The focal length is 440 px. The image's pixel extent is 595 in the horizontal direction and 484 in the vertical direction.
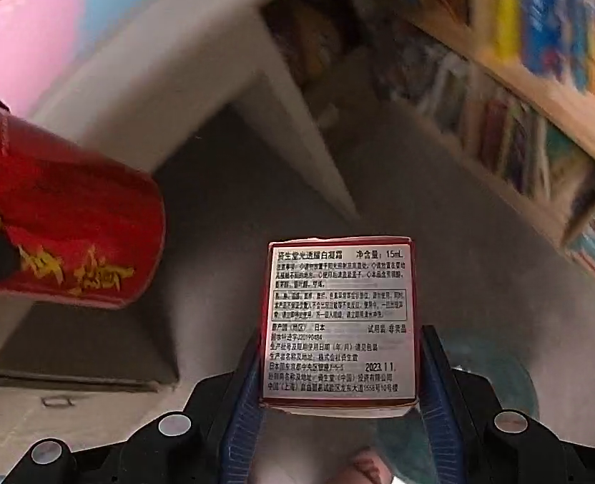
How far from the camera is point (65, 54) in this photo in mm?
274

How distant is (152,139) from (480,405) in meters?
0.414

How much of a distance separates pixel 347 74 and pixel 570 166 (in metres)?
0.517

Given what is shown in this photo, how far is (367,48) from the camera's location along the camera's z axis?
80.0cm

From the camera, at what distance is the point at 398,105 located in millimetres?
1000

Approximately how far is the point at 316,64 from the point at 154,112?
0.431m

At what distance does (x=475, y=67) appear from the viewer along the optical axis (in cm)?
61.4

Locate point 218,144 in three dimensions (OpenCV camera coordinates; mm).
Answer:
(-213, -257, 1141)

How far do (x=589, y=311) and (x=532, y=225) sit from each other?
0.229 meters

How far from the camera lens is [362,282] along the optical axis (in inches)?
4.24

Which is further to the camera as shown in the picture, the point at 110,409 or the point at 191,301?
the point at 191,301

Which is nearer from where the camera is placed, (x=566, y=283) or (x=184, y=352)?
(x=566, y=283)

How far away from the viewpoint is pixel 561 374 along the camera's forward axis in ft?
2.481

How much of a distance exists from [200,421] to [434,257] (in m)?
0.882

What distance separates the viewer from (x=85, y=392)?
670mm

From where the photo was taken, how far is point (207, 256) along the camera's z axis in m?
1.058

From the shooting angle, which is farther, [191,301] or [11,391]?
[191,301]

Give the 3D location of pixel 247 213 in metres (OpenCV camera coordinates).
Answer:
(-0.121, -0.070, 1.059)

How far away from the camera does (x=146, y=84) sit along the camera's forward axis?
0.245 m

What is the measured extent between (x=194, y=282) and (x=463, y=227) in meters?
0.640

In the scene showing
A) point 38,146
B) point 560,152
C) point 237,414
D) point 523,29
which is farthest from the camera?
point 560,152

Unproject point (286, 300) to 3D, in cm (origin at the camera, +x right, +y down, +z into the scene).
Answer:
(-0.3, 1.5, 10.9)

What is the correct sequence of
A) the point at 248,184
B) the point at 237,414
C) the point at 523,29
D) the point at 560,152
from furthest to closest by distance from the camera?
the point at 248,184
the point at 560,152
the point at 523,29
the point at 237,414
